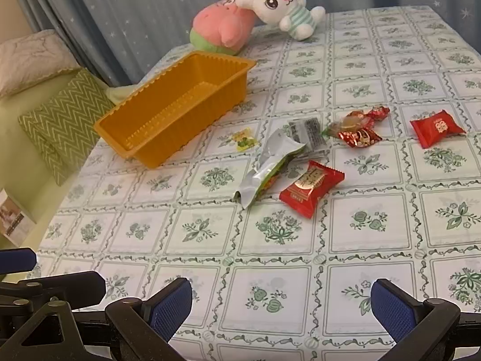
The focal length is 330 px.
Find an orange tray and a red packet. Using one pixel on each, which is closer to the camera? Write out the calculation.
Orange tray: pixel (150, 107), depth ≈ 62.0 cm
Red packet: pixel (303, 195), depth ≈ 36.3 cm
Depths: 36.3 < 62.0
Answer: red packet
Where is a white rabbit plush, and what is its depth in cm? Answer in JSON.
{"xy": [276, 5], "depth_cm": 64.5}
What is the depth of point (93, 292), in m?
0.156
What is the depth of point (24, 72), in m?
1.058
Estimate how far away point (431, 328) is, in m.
0.075
